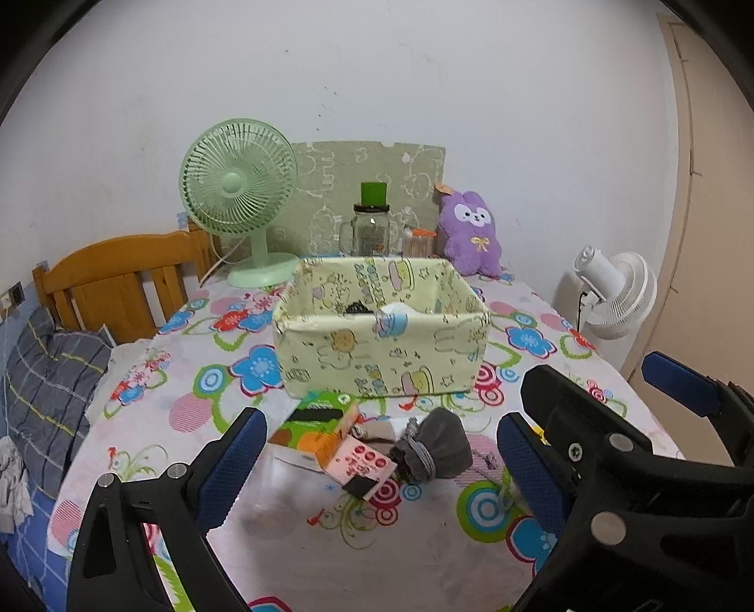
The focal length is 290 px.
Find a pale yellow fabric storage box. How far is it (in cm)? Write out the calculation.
Location: (378, 353)
Endpoints: (273, 327), (488, 326)
Size in the image = √((488 - 273)² + (327 - 326)²) = 215 px
Actual size ≈ 18.6 cm
Depth = focal length · actual size / size in the image = 290 · 18.6 / 215 = 25.1 cm
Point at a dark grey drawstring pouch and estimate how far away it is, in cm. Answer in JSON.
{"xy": [433, 449], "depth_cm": 19.8}
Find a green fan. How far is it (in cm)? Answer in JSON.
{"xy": [239, 171], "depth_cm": 37.0}
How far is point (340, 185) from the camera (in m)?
0.614
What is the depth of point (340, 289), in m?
0.373
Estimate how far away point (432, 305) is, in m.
0.394
